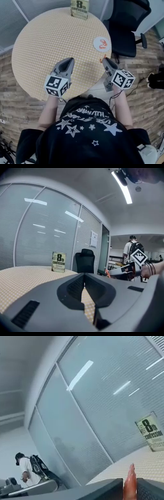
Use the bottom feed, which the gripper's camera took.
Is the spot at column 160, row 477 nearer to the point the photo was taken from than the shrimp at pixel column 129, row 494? no
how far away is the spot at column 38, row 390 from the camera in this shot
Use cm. 208.8 centimeters
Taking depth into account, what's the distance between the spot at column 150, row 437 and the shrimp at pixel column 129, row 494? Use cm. 56.2 centimeters
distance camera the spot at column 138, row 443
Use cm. 86.1 centimeters
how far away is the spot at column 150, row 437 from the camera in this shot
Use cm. 50.9 centimeters
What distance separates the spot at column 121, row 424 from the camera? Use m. 0.964 meters
